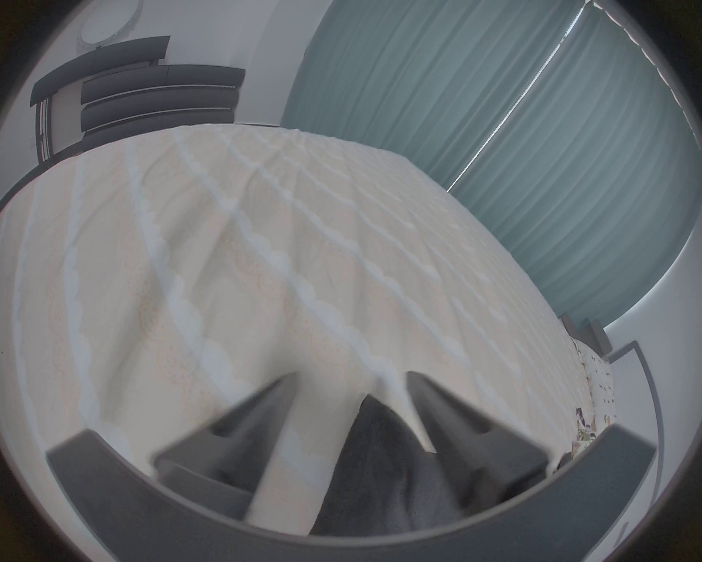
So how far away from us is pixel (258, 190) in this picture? It's roughly 18.5 cm from the lens.
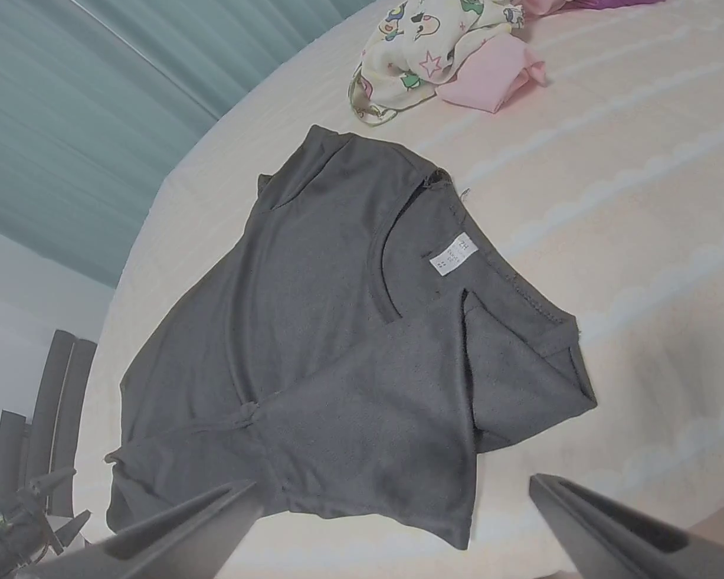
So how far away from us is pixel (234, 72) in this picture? It's roughly 125.5 cm from the lens.
